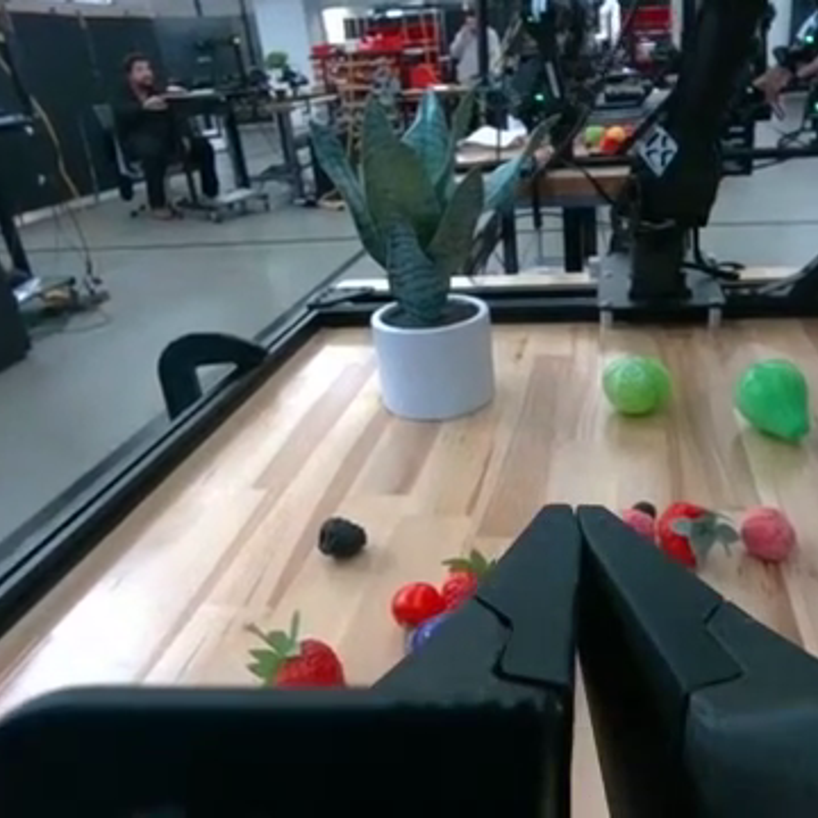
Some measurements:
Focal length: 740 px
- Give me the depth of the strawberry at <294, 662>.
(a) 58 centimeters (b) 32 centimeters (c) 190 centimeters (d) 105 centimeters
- (b)
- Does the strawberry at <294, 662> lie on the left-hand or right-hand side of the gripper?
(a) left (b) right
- (a)
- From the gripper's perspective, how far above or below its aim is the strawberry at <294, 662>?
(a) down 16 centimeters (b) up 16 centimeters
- (a)
